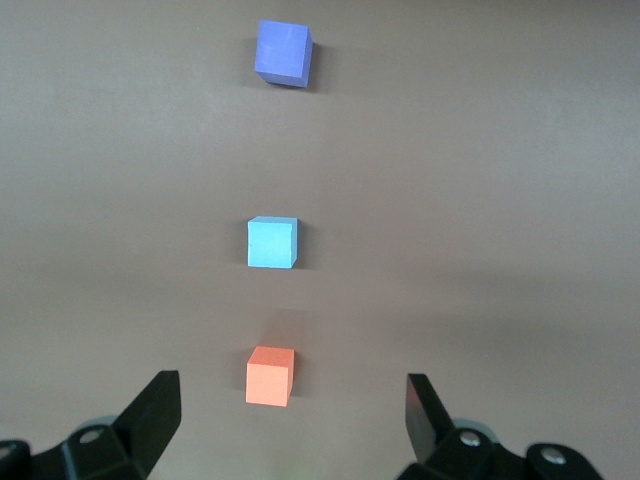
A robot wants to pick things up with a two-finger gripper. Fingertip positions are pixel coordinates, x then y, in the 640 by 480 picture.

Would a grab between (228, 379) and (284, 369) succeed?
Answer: No

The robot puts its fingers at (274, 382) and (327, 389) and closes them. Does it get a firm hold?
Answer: No

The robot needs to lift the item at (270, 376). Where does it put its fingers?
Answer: [[245, 372], [298, 376]]

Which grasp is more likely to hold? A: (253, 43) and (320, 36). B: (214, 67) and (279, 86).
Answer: A

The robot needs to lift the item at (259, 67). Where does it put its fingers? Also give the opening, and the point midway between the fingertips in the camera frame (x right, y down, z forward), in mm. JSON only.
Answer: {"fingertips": [[254, 52], [316, 60]], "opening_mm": 81, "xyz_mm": [-48, -238, 496]}

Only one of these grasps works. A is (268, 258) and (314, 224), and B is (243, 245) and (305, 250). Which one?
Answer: B

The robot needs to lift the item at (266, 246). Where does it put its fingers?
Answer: [[245, 240], [304, 245]]

